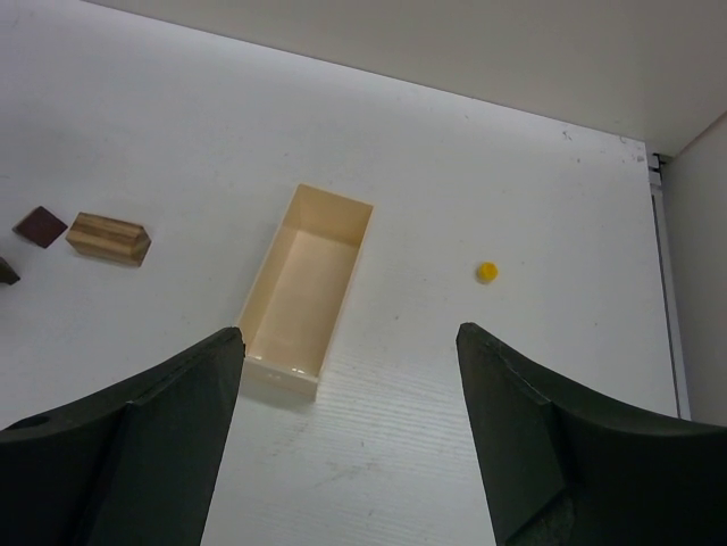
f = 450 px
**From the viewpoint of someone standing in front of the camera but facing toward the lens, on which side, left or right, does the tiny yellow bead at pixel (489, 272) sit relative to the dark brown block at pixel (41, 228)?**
left

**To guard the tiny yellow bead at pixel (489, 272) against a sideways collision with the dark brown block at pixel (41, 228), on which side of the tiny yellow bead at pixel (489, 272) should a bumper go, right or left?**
left

